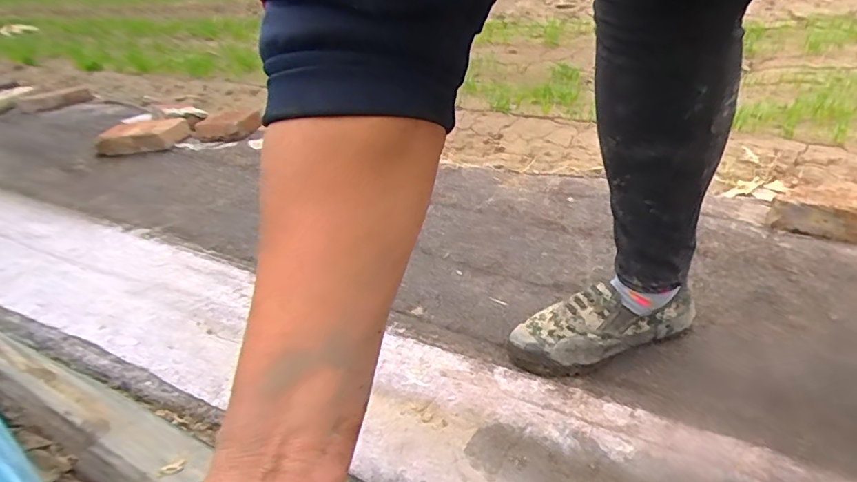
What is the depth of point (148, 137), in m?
1.238
